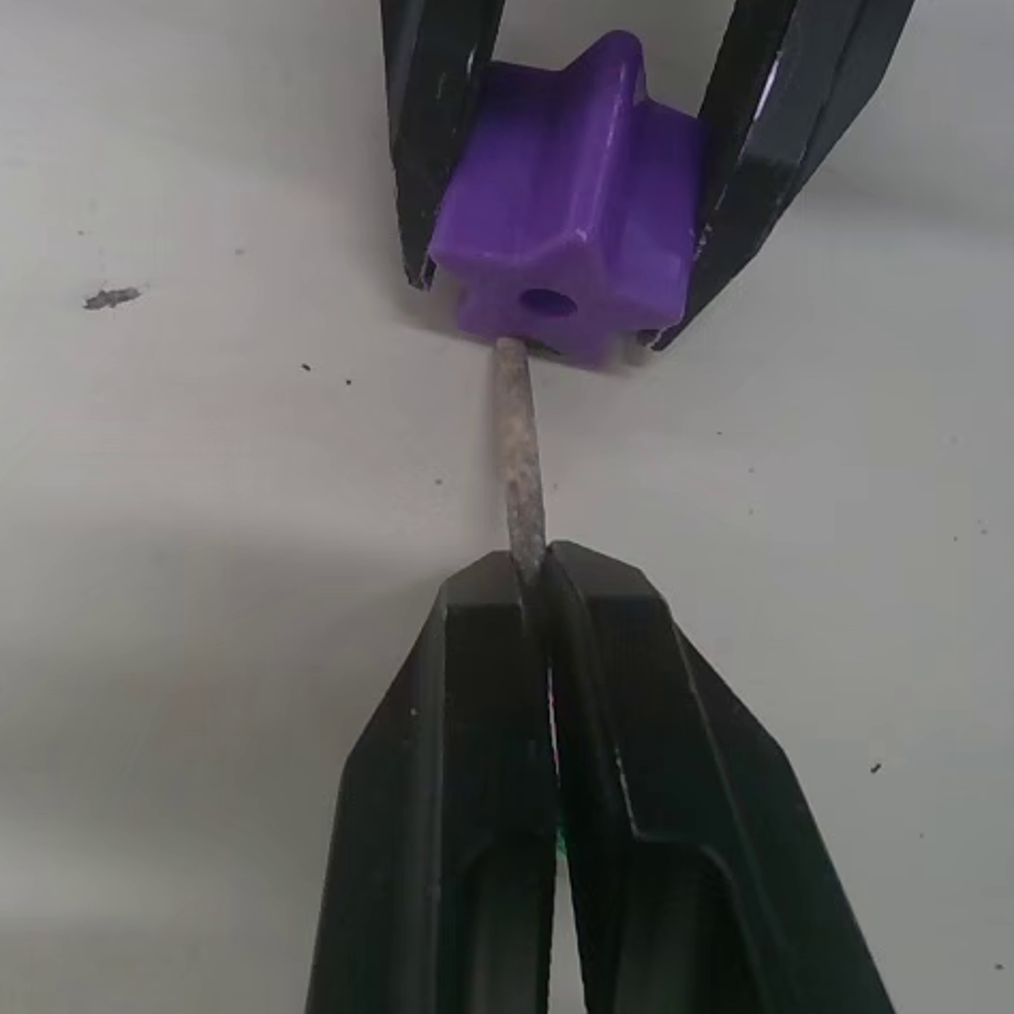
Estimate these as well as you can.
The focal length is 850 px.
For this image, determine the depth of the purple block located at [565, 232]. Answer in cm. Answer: about 9.5 centimetres
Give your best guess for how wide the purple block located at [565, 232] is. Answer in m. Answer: about 0.029 metres
